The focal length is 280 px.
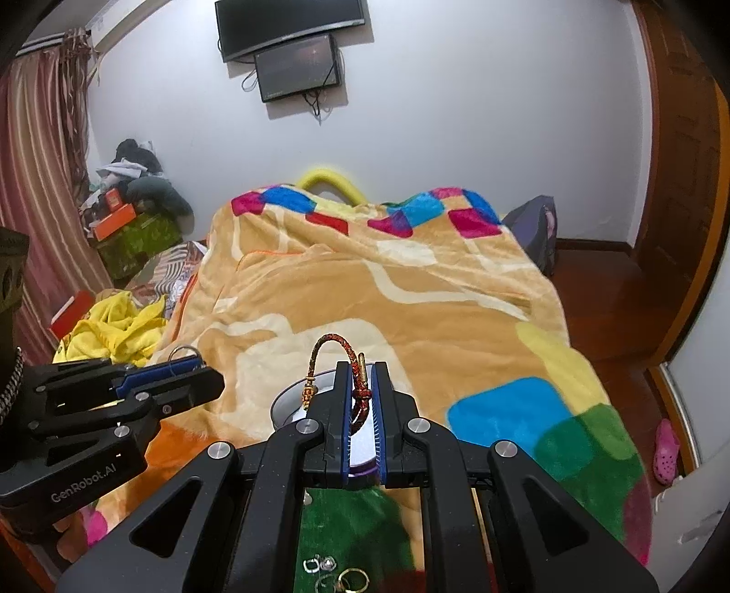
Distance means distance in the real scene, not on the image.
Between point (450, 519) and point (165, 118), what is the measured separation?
1994mm

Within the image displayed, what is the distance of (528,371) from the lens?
0.215m

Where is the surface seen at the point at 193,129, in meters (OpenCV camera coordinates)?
(-0.940, -1.003, 1.208)

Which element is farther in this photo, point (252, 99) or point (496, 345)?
point (252, 99)

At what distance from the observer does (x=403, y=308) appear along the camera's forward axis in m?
0.312

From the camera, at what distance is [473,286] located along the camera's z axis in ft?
1.526

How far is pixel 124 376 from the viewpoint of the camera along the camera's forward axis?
11.2cm

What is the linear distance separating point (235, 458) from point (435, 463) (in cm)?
5.5

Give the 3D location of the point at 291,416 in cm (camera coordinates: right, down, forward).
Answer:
(-5.0, 8.9, 20.4)

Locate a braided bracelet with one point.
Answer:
[340,349]

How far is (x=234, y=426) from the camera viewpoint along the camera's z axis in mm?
223

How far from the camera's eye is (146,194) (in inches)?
48.27

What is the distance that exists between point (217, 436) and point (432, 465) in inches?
8.82

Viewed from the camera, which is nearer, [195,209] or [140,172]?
[140,172]

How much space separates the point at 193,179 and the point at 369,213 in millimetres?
1312

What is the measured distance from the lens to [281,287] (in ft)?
1.183

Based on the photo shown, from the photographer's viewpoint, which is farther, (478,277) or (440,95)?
(440,95)

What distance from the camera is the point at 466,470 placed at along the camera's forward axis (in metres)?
0.064
